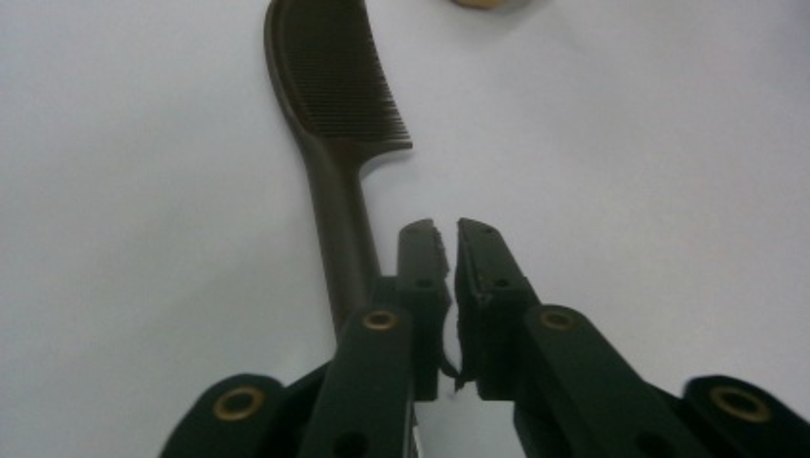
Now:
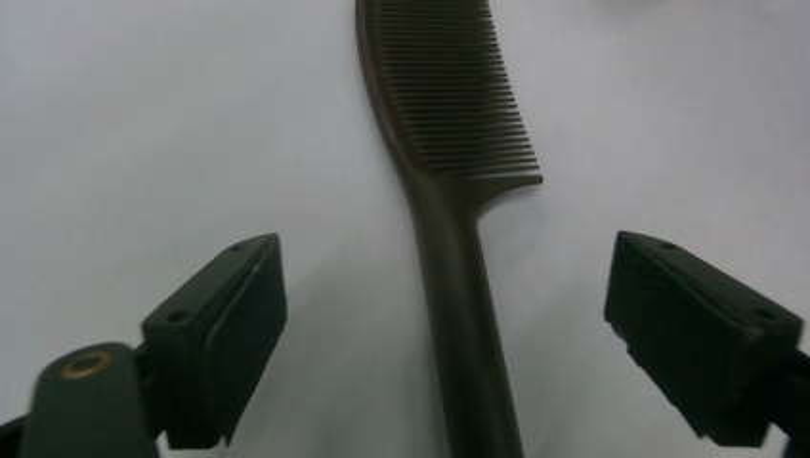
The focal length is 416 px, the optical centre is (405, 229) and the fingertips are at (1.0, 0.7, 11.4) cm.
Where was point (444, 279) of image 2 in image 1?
[331, 214]
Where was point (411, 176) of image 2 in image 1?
[304, 138]
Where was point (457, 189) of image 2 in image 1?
[343, 149]
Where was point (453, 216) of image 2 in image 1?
[338, 166]
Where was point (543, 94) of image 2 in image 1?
[415, 90]
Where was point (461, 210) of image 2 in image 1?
[346, 164]
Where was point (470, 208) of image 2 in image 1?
[354, 163]
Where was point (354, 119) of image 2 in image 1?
[262, 105]
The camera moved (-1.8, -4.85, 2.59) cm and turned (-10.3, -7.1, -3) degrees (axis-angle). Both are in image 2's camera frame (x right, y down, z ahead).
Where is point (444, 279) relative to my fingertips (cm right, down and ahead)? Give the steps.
Match in image 1: (331, 214)
Lens distortion: small
Corrected for the turn = (331, 214) rotated by (10.3, 7.1, 3) degrees = (385, 136)
Parallax in y = 136 - 279 = -143 px
Pixels from centre = 136 - 229 = -93 px
Depth = (focal length * move down - pixels from centre * move ahead) / parallax = (416 * (-4.85) - (-93) * 2.59) / (-143) = (-2017.6 - (-240.87)) / (-143) = -1776.73 / (-143) = 12.4 cm
Right of the camera = (x - centre x) * depth / focal length = (444 - 405) * 12.4 / 416 = 1.2 cm
Down from the camera = (y - centre y) * depth / focal length = (279 - 229) * 12.4 / 416 = 1.5 cm
Offset = (right, down, depth) - fingertips = (1.2, 1.5, 12.4) - (1.0, 0.7, 11.4) = (0.2, 0.8, 1.0) cm
Would the fingertips close on that exact spot? maybe
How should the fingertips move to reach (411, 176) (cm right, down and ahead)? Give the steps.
Match in image 1: (304, 138)
Lens distortion: small
Corrected for the turn = (304, 138) rotated by (10.3, 7.1, 3) degrees = (360, 54)
Parallax in y = 54 - 176 = -122 px
Pixels from centre = 54 - 229 = -175 px
Depth = (focal length * move down - pixels from centre * move ahead) / parallax = (416 * (-4.85) - (-175) * 2.59) / (-122) = (-2017.6 - (-453.25)) / (-122) = -1564.35 / (-122) = 12.8 cm
Right of the camera = (x - centre x) * depth / focal length = (411 - 405) * 12.8 / 416 = 0.2 cm
Down from the camera = (y - centre y) * depth / focal length = (176 - 229) * 12.8 / 416 = -1.6 cm
Offset = (right, down, depth) - fingertips = (0.2, -1.6, 12.8) - (1.0, 0.7, 11.4) = (-0.8, -2.3, 1.4) cm
Would the fingertips close on that exact spot? no
